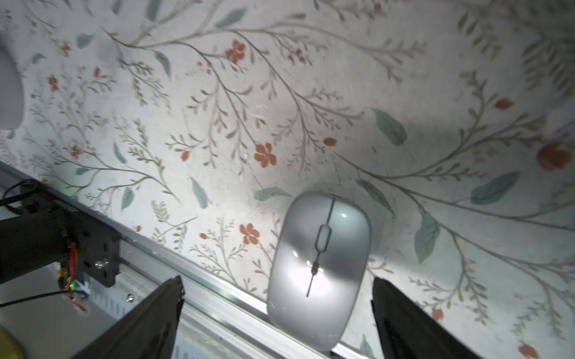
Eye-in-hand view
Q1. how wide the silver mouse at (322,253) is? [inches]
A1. It measures about 2.2 inches.

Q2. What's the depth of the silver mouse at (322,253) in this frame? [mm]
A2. Looks like 124 millimetres.

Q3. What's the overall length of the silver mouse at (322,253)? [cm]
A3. Around 9.7 centimetres long.

